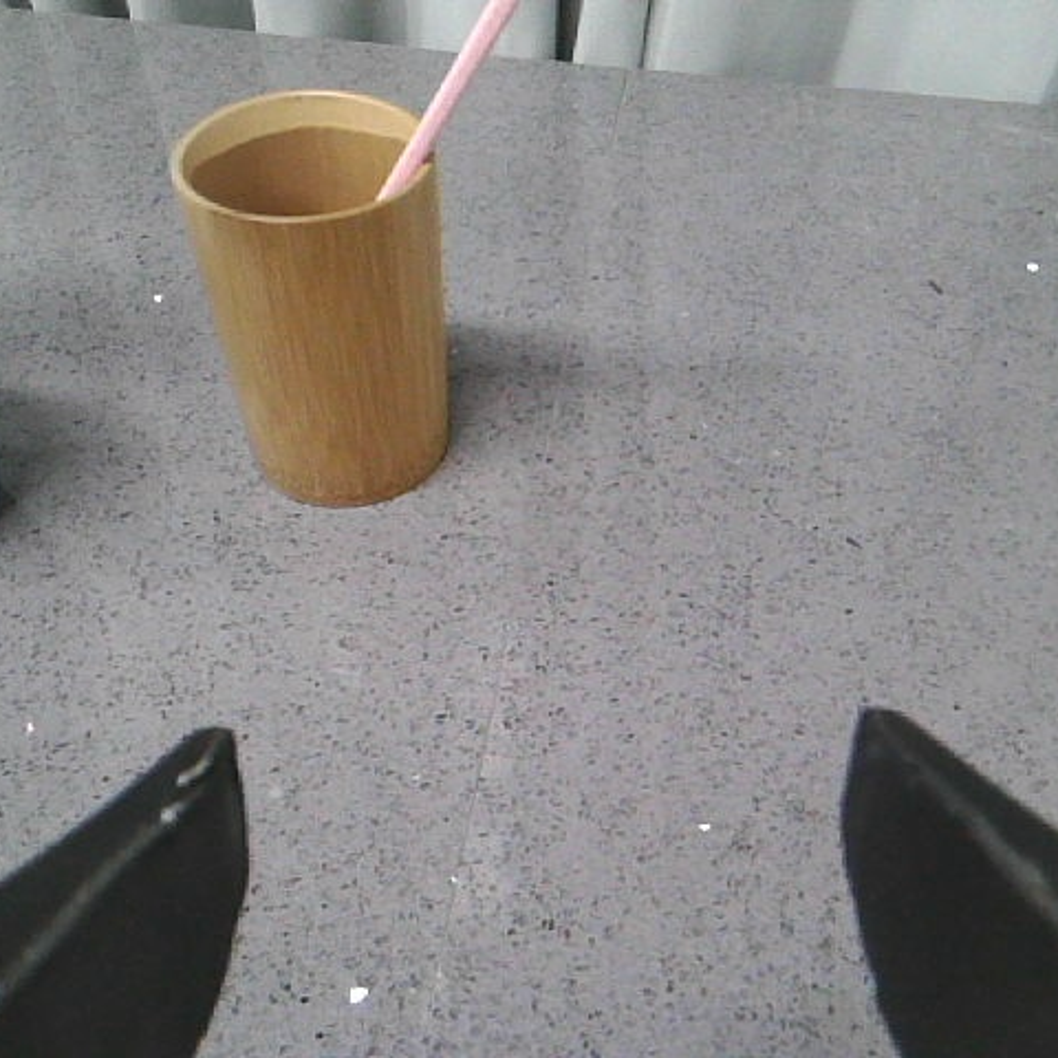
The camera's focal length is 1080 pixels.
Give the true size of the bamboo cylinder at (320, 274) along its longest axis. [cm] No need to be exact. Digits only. 15
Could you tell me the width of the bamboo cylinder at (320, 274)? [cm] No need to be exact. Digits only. 8
